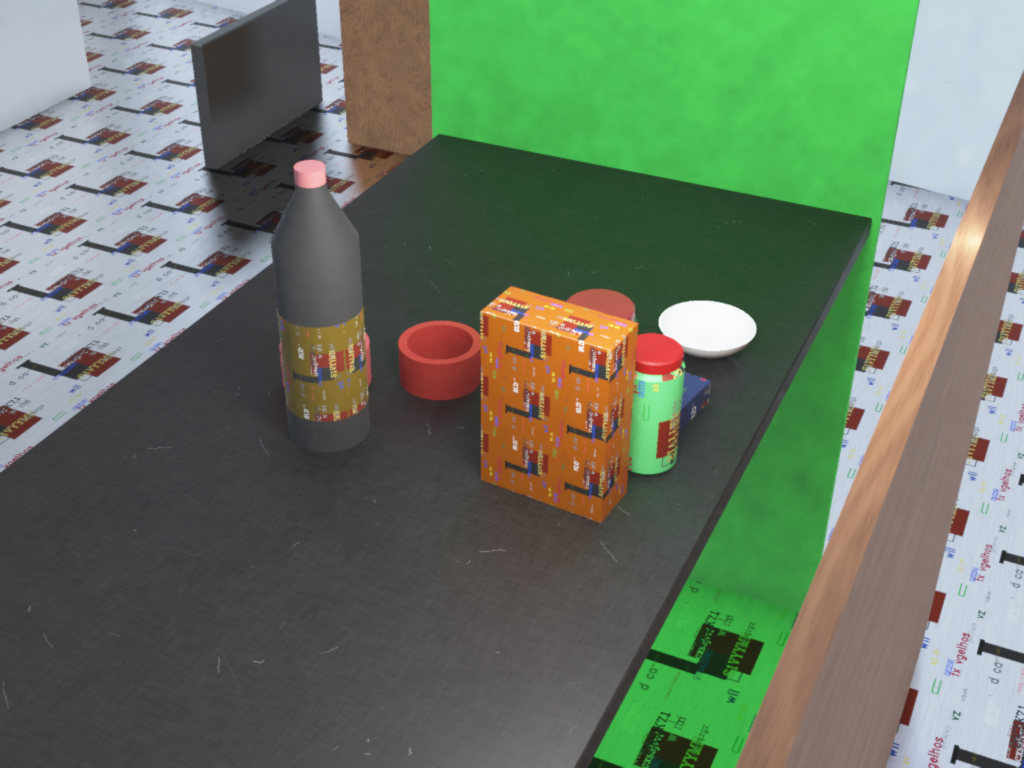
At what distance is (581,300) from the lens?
1504 mm

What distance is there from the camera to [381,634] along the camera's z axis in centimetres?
122.2

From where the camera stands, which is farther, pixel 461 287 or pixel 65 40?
pixel 65 40

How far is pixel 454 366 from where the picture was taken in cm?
151.8

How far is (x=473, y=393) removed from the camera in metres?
1.550

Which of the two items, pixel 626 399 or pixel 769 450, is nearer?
pixel 626 399

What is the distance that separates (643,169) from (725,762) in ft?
2.989

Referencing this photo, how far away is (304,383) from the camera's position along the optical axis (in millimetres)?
1408

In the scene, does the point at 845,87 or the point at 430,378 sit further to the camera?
the point at 845,87

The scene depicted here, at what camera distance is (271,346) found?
163.1cm

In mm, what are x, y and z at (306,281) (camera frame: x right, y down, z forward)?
(-202, -101, 1339)

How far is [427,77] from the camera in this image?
3797 millimetres

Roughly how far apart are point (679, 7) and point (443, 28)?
382mm

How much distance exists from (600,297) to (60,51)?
3231 mm

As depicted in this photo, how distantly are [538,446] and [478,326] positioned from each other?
0.358 meters

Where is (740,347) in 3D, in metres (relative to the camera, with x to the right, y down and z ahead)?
(0.267, -0.043, 1.591)

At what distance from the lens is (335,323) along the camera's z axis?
1.371 meters

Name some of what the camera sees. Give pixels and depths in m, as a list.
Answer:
- jar (656, 404): 1.368 m
